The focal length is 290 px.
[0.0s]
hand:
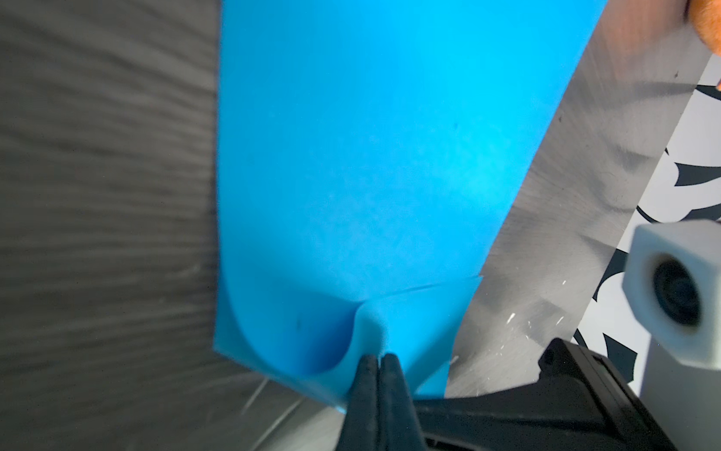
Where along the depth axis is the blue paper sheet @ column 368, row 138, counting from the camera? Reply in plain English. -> That's 6.1 centimetres.
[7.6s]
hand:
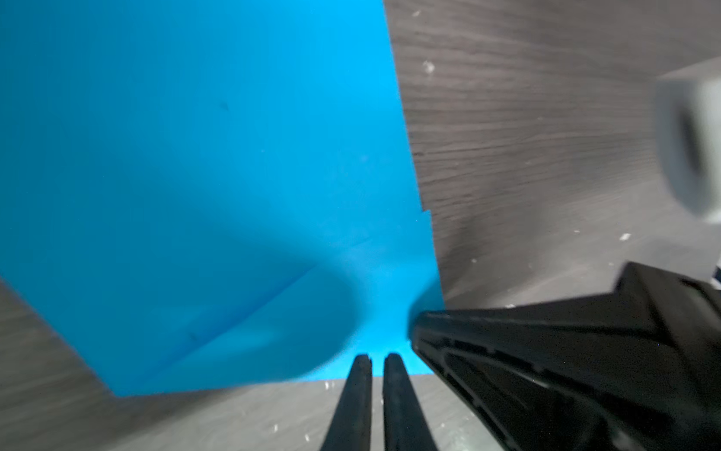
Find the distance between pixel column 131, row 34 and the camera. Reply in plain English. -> Pixel column 131, row 34 sits about 6.1 centimetres away.
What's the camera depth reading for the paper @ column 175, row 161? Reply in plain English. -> The camera is 7.2 centimetres from the paper @ column 175, row 161.
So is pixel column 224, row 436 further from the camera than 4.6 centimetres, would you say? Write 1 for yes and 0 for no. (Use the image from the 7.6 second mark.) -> 1
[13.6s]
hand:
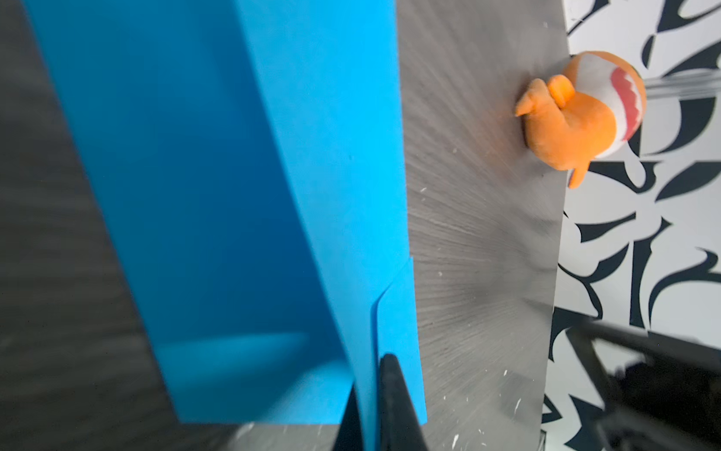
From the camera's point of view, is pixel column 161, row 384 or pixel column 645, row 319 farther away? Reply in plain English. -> Pixel column 645, row 319, it's more distant.
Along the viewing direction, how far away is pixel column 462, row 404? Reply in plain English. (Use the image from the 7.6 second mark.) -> Its depth is about 17.2 centimetres.
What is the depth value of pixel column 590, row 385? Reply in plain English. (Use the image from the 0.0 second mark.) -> Roughly 10.9 centimetres.
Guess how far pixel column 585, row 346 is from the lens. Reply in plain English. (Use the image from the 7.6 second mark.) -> Approximately 8.0 centimetres.
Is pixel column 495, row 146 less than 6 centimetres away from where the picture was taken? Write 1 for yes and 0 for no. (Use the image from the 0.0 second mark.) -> 0
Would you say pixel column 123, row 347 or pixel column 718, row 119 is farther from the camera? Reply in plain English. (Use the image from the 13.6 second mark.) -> I'd go with pixel column 718, row 119.
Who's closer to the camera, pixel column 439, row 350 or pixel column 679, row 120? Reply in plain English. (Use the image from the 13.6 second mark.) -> Pixel column 439, row 350 is closest.
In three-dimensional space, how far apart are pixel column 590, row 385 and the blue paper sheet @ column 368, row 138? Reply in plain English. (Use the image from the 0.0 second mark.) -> roughly 12.3 centimetres
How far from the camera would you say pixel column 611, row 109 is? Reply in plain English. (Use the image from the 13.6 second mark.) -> 29.3 centimetres.
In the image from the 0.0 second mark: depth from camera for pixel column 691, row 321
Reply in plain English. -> Maybe 7.6 centimetres.
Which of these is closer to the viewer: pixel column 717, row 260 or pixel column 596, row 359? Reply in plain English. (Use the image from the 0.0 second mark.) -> Pixel column 717, row 260, it seems.
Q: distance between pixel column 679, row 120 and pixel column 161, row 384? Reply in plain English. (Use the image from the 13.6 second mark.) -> About 90.3 centimetres apart.
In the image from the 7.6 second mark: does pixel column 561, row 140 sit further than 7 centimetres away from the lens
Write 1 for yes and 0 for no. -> 1
